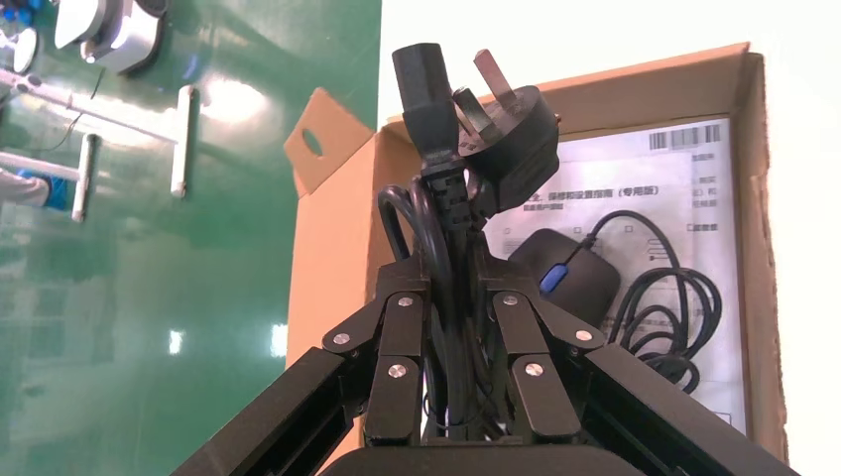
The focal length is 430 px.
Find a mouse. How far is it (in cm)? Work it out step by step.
Position in the image: (576, 278)
Edge pixels: (519, 245), (612, 301)
Size in the image = sqrt((612 - 519)**2 + (301 - 245)**2) = 109 px
Real size ~ 5.8 cm
Distance = focal length * real size / size in the image = 430 * 5.8 / 109 = 22.9 cm
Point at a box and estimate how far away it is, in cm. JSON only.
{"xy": [699, 86], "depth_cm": 19.4}
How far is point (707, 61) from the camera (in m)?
0.178
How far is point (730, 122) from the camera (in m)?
0.212
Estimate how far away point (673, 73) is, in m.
0.188
